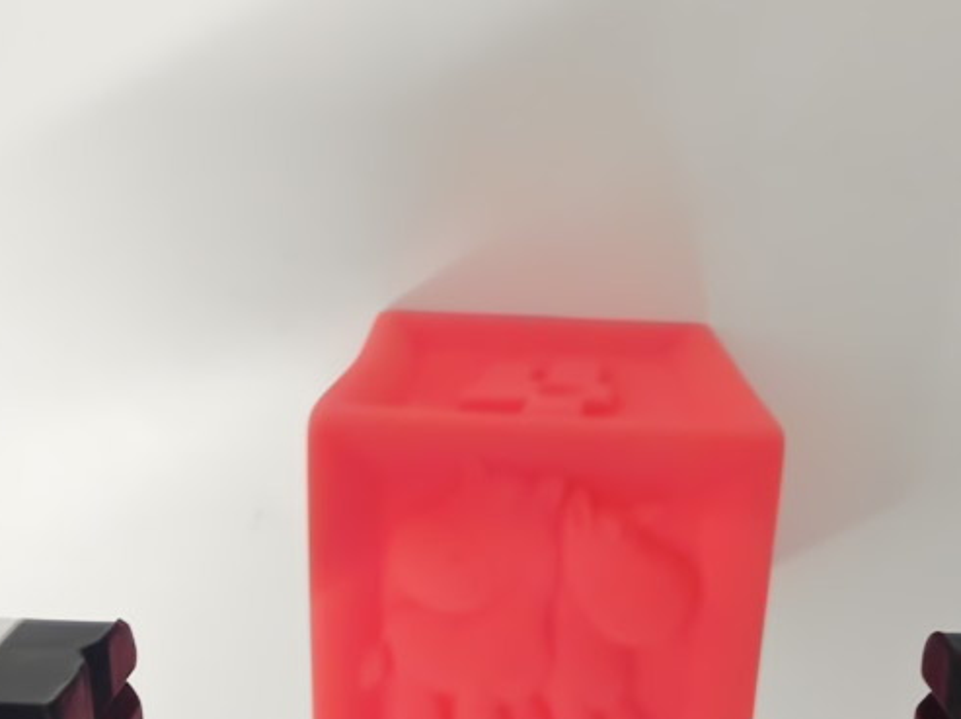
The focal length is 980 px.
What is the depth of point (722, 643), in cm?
11.9
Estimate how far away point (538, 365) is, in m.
0.14
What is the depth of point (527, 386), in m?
0.13
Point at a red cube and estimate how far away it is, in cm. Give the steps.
Location: (546, 491)
Endpoints: (310, 561), (767, 577)
Apparent span = √((767 − 310)² + (577 − 561)²) = 457 px
Real span ≈ 5.4 cm
Distance from the camera = focal length × real span ÷ apparent span = 980 × 5.4 ÷ 457 = 11.6 cm
